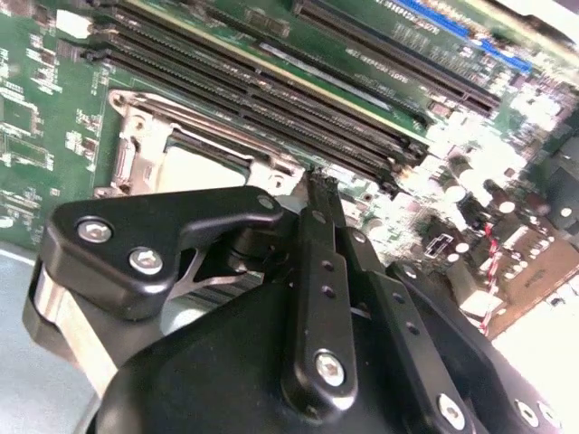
1. Is it the surface at (63, 400) or the surface at (311, 378) that's farther from the camera?
My answer is the surface at (63, 400).
2. Tell me if the surface at (61, 88) is nearer to the camera than 300 millimeters.
Yes
3. How far back from the lens is the surface at (250, 258) (millimetres)?
Depth: 115 millimeters.
4. What's the depth of the surface at (526, 209) in this frame (millimetres)?
That's 171 millimeters.
5. From this vantage point, how far off is the surface at (142, 287) (millimetres)?
Depth: 69 millimeters.
6. how far between the surface at (364, 417) and the surface at (250, 258)
Measure in millimetres.
Just about 60 millimeters.
